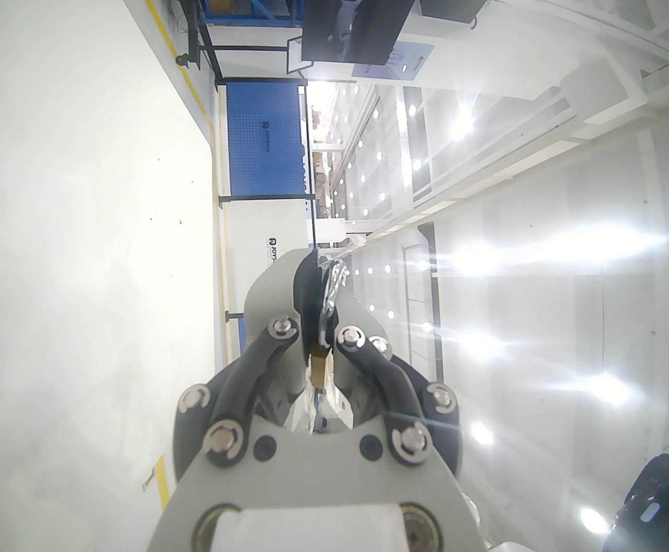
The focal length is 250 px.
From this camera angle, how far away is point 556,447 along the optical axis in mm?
2587

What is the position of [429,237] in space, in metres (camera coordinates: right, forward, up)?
(1.892, 4.497, 0.688)

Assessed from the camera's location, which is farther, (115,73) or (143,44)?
(143,44)

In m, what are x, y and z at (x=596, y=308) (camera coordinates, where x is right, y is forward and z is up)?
(2.653, 2.257, -0.320)

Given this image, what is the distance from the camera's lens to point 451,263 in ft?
13.104

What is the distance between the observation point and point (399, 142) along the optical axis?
4.909m

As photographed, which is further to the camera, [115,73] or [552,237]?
[552,237]

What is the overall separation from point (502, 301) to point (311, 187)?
9.428 ft

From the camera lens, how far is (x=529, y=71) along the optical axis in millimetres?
2675

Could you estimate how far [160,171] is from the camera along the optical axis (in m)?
0.369

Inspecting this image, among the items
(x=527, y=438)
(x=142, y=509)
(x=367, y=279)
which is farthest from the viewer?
(x=367, y=279)

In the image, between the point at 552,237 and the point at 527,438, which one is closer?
the point at 552,237

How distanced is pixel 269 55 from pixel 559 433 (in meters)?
5.362

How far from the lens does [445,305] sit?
4145 millimetres

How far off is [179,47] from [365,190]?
488.4 cm

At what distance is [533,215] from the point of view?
278.2 cm

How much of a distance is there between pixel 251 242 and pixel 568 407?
4.035 metres

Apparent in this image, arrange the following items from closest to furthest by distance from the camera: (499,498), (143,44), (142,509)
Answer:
1. (143,44)
2. (142,509)
3. (499,498)

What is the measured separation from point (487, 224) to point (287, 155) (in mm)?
2814

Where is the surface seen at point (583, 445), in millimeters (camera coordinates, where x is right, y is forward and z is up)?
(2712, 2335, -1782)

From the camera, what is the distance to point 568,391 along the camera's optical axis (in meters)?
2.490

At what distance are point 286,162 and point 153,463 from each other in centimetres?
323.2

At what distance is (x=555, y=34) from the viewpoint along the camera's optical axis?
7.234ft
